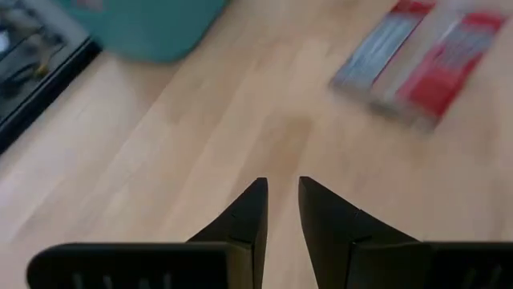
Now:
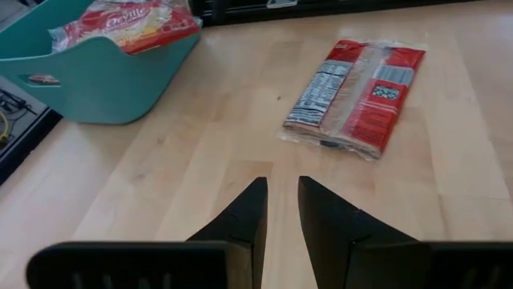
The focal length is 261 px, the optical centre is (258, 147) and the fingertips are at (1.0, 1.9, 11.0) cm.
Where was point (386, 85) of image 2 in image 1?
[456, 49]
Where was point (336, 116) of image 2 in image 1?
[391, 77]
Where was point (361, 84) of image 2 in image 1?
[425, 46]
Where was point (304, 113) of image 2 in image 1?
[355, 71]
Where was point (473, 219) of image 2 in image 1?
out of view
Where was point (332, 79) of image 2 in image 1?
[390, 39]
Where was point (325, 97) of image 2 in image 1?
[382, 56]
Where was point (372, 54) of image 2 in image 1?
[440, 16]
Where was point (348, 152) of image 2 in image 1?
[398, 118]
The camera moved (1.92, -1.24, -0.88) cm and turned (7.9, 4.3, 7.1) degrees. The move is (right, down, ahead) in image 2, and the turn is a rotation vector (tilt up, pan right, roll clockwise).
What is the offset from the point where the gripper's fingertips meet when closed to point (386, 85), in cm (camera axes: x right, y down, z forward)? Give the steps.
Match in image 1: (456, 49)
Lens distortion: small
With the camera's turn undone = (456, 49) rotated by (-7.9, -4.3, -7.1) degrees = (409, 72)
Disparity in x = 409 - 386 = 23 px
Pixels from centre = 409 - 258 = 151 px
Depth = (focal length · move right - pixels from centre · move ahead) / disparity = (261 · 1.92 - 151 · (-0.88)) / 23 = (501.12 - (-132.88)) / 23 = 634 / 23 = 27.6 cm
Right of the camera ≈ 13.7 cm
Down from the camera ≈ -6.6 cm
From the fingertips = (right, down, depth) - fingertips = (13.7, -6.6, 27.6) - (1.0, 1.9, 11.0) = (12.7, -8.5, 16.6) cm
Between the fingers? no
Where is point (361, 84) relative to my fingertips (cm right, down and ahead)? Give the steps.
Match in image 1: (425, 46)
Lens distortion: small
With the camera's turn undone = (425, 46) rotated by (-7.9, -4.3, -7.1) degrees = (382, 72)
Disparity in x = 382 - 361 = 21 px
Pixels from centre = 382 - 258 = 124 px
Depth = (focal length · move right - pixels from centre · move ahead) / disparity = (261 · 1.92 - 124 · (-0.88)) / 21 = (501.12 - (-109.12)) / 21 = 610.24 / 21 = 29.1 cm
Right of the camera = (x - centre x) · depth / focal length = (361 - 258) · 29.1 / 261 = 11.5 cm
Down from the camera = (y - centre y) · depth / focal length = (84 - 147) · 29.1 / 261 = -7.0 cm
From the fingertips = (right, down, depth) - fingertips = (11.5, -7.0, 29.1) - (1.0, 1.9, 11.0) = (10.5, -8.9, 18.1) cm
Between the fingers? no
